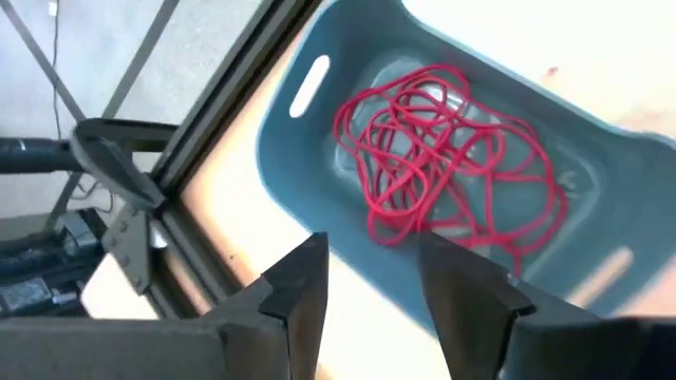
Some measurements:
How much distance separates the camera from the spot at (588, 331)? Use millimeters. 43 millimeters
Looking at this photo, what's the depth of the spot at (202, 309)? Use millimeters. 259 millimeters
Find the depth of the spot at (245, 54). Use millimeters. 221 millimeters
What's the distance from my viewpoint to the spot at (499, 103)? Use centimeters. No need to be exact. 17 centimeters
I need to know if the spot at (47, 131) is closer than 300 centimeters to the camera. yes
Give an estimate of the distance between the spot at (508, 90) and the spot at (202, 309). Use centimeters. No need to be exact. 25 centimeters
